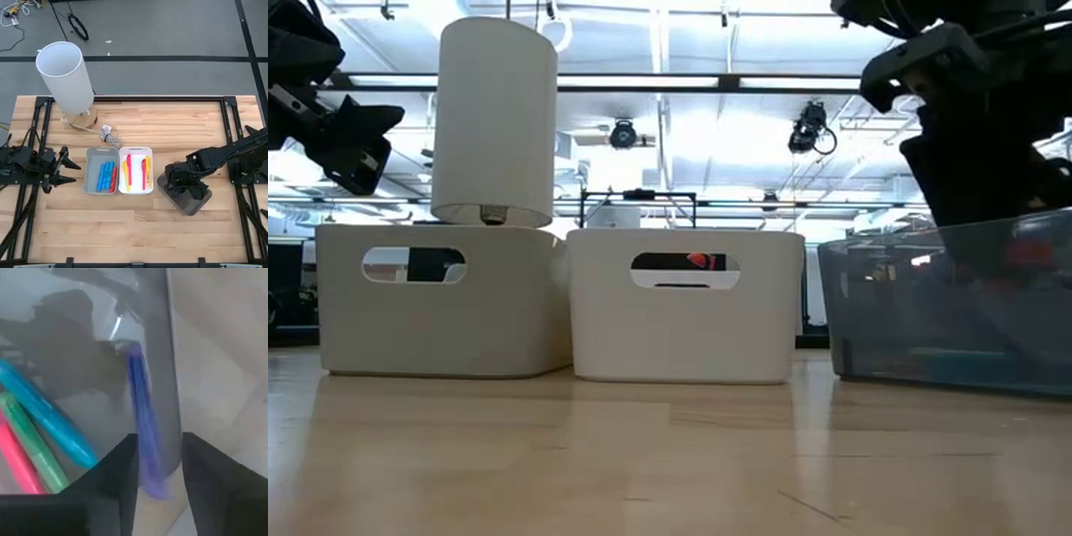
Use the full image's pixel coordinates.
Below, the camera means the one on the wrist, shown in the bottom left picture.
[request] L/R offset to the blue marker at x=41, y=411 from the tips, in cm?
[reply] For the fingers to line up with the blue marker at x=41, y=411, the hand should shift 7.0 cm to the left.
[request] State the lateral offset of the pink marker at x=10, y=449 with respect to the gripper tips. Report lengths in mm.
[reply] In the left-right direction, the pink marker at x=10, y=449 is displaced from the claw by 90 mm to the left.
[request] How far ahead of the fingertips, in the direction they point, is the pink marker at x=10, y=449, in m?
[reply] Along the gripper's pointing direction, the pink marker at x=10, y=449 lies ahead of the fingertips by 0.036 m.
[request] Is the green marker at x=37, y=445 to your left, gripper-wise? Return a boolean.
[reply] True
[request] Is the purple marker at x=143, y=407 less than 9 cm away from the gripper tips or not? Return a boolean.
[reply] True
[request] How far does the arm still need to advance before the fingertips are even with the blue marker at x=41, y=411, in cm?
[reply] Ignoring sideways offset, the blue marker at x=41, y=411 is ahead of the fingertips along the gripper's pointing direction by 4.2 cm.
